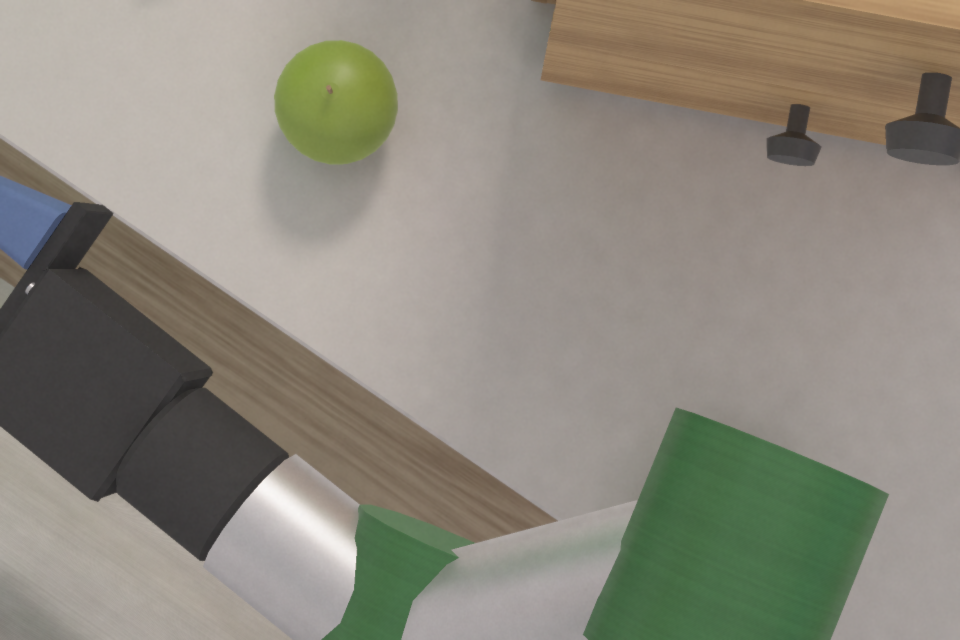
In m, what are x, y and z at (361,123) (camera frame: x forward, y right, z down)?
(0.764, -0.061, -0.101)

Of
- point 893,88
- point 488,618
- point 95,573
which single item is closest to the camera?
point 488,618

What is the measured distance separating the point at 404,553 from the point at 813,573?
140 mm

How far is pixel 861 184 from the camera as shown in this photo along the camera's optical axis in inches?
32.14

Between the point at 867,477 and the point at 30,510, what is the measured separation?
44.5cm

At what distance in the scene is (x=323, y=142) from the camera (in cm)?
76.7

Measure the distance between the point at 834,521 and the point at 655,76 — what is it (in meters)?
0.383

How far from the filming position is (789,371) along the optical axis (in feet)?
2.664

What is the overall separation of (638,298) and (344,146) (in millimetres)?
181

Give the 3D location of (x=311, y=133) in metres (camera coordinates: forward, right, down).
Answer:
(0.765, -0.087, -0.096)

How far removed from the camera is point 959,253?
0.815m

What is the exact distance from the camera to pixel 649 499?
0.425 metres

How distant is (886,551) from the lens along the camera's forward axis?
2.651 ft

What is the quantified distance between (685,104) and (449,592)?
40.2 centimetres

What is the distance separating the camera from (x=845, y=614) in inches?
31.75

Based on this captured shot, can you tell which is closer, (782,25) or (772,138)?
(782,25)

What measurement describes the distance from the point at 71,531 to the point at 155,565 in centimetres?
6.2

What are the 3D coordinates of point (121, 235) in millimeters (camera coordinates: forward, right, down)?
(1500, -361, -85)

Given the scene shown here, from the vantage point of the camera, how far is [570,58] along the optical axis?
741 mm

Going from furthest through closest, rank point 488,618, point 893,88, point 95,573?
point 95,573
point 893,88
point 488,618

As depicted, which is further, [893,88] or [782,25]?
[893,88]

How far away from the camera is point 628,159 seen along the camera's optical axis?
81.7 cm

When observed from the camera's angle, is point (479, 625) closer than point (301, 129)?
Yes
